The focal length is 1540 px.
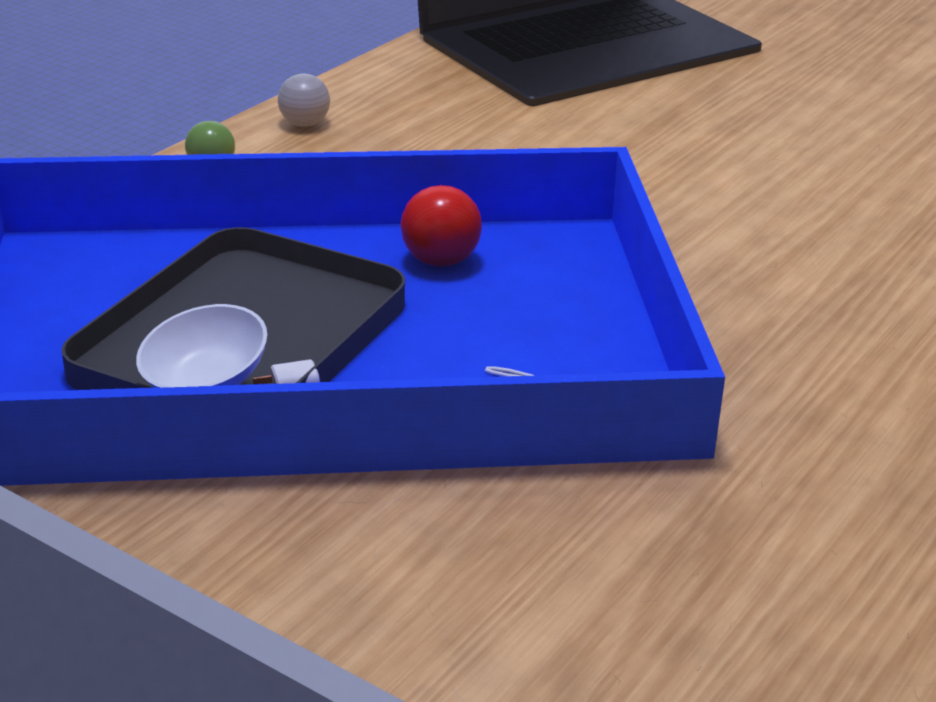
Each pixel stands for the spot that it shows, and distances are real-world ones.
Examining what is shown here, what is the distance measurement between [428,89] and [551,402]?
0.73 meters

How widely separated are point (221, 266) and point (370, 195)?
162 mm

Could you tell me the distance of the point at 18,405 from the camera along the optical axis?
3.575 ft

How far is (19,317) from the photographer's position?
1318mm

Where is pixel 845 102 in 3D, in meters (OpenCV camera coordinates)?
(0.434, -0.285, 1.765)

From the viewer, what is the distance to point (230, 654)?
0.77 m

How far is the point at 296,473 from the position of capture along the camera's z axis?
1145 mm

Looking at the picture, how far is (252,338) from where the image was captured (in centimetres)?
120.8

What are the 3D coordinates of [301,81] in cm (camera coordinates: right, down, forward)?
(-17.7, -28.7, 163.7)

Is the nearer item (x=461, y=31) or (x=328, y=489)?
(x=328, y=489)

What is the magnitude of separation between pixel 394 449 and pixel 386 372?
0.13m

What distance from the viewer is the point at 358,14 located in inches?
172.63

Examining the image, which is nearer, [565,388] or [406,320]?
[565,388]

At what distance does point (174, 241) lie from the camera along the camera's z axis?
143.9 cm

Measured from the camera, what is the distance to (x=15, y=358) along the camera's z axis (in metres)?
1.26

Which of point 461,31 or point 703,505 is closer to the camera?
point 703,505

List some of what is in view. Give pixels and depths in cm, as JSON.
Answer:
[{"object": "laptop", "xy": [576, 42], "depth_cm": 186.7}]

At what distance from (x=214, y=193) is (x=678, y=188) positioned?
0.47m
